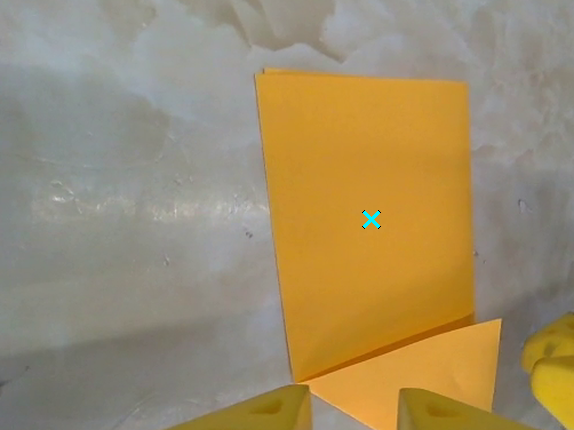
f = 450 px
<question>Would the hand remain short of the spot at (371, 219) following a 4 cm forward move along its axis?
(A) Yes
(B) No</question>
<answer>(A)</answer>
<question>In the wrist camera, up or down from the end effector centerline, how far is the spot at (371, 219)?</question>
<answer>0.7 cm up.</answer>
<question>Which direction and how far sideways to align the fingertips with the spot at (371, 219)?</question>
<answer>0.6 cm right.</answer>
